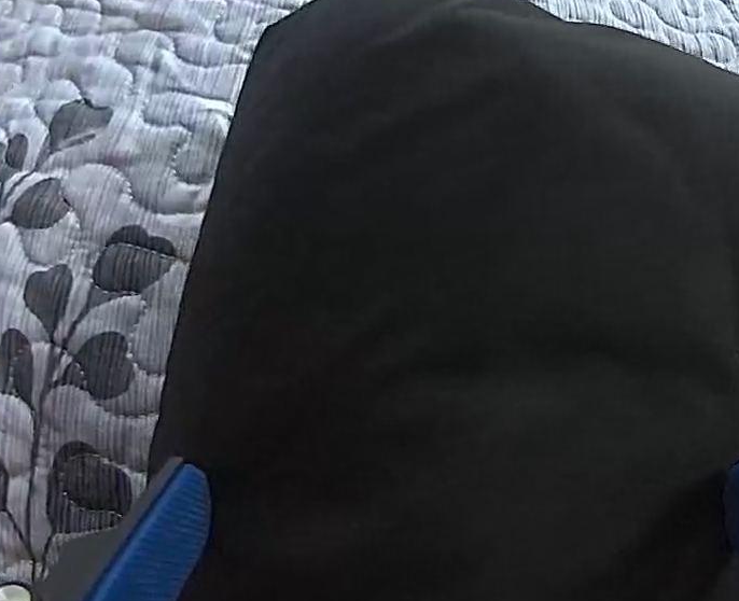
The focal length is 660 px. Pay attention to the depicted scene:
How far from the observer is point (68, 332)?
18.5 cm

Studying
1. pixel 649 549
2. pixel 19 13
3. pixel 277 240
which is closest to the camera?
pixel 649 549

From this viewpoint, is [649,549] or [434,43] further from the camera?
[434,43]

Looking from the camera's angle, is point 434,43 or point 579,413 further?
point 434,43

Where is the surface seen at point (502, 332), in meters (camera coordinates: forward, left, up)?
(0.117, -0.024, -0.006)

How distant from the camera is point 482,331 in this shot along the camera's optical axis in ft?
0.386

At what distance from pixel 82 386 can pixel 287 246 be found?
9.2cm

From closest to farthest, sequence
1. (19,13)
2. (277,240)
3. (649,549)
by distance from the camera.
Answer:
1. (649,549)
2. (277,240)
3. (19,13)

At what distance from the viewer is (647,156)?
0.396 feet

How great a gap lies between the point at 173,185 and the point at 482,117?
0.119 meters

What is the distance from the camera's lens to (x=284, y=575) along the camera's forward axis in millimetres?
111

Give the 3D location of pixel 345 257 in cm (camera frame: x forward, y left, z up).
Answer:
(12.6, 0.5, 0.8)

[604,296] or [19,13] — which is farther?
[19,13]

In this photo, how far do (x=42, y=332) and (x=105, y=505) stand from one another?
5.5 cm

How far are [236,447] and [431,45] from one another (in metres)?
0.092

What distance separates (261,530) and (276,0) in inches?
8.23

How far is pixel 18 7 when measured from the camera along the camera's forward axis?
24.0 cm

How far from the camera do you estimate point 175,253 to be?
0.650 ft

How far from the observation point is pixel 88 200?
8.02 inches

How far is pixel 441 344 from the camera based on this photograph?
118 mm

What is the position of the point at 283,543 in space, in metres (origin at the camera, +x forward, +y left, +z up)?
(0.113, 0.016, -0.044)

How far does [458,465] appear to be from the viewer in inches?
4.47
